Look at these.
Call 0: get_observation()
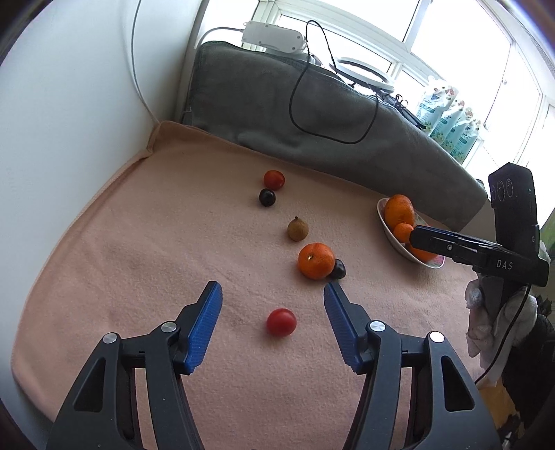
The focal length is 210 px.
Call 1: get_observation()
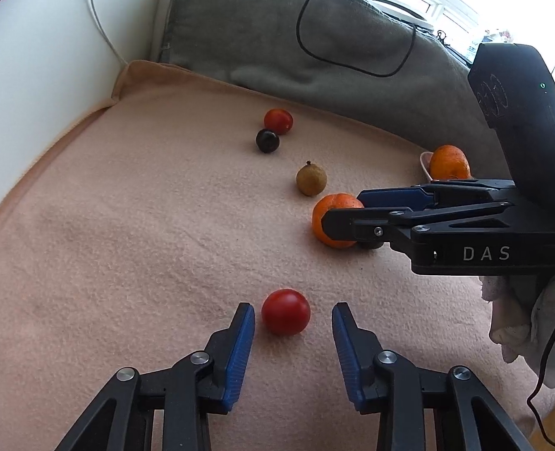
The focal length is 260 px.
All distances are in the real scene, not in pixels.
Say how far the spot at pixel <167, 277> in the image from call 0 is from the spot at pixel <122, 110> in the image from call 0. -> around 8.5 in
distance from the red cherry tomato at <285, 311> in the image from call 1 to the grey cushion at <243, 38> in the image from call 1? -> around 13.5 in
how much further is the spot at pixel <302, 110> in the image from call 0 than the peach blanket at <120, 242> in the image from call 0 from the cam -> around 5.6 in
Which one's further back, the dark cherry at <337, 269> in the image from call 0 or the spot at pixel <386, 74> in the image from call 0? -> the spot at pixel <386, 74> in the image from call 0
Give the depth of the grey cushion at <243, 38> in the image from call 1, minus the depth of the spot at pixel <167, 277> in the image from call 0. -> 4.1 in
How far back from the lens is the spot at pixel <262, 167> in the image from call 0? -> around 14.5 in
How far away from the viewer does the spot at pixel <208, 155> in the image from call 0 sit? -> around 13.3 in
